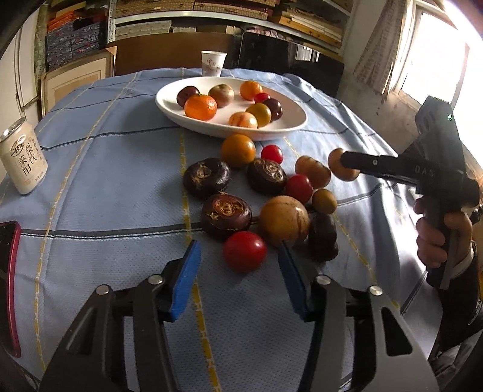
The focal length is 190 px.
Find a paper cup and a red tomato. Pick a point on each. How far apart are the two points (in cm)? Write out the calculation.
Paper cup: pixel (213, 63), depth ≈ 41.1 cm
Red tomato: pixel (245, 251), depth ≈ 12.0 cm
Difference in the image plane ≈ 41.5 cm
Depth difference = 41.1 − 12.0 = 29.1 cm
Straight-line distance = √(difference in the image plane² + depth difference²) = √(41.5² + 29.1²) = 50.7 cm
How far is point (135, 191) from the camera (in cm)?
16.6
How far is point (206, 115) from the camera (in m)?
0.235
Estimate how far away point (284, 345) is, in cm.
9.7
